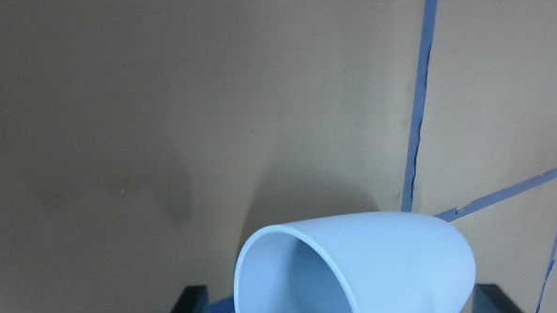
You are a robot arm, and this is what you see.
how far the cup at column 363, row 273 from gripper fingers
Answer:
That's about 12mm.
